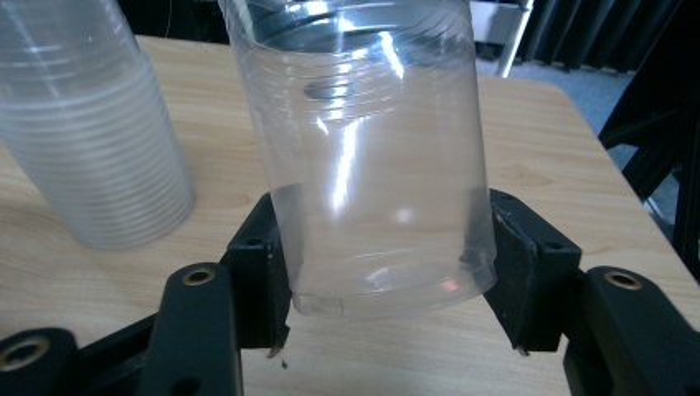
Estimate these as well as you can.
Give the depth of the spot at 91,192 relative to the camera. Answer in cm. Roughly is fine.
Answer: 17 cm
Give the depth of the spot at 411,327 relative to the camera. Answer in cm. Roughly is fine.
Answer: 18 cm
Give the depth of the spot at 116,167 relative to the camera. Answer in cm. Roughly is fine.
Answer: 17 cm
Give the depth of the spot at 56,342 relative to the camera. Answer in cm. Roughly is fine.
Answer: 6 cm
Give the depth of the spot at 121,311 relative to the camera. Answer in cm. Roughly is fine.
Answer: 17 cm
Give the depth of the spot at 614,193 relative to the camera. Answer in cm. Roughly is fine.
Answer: 26 cm
